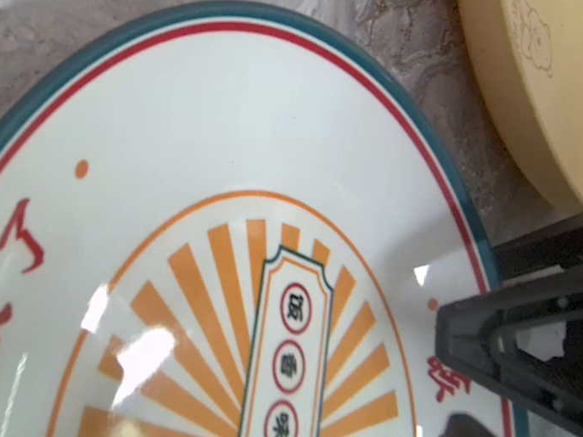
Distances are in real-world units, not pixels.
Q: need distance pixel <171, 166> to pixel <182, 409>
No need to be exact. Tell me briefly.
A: Around 0.05 meters, point to point.
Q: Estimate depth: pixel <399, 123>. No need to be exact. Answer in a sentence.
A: I'd estimate 0.18 meters.
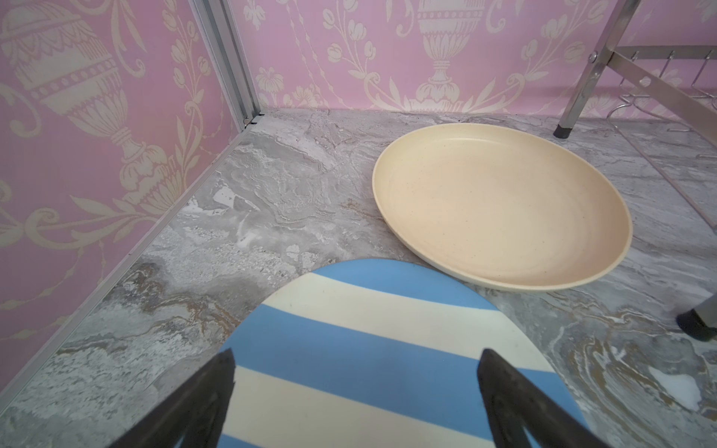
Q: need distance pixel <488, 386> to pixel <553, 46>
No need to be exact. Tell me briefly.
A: Around 0.42 meters, point to point.
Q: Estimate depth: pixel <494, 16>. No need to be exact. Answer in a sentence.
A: I'd estimate 0.32 meters.
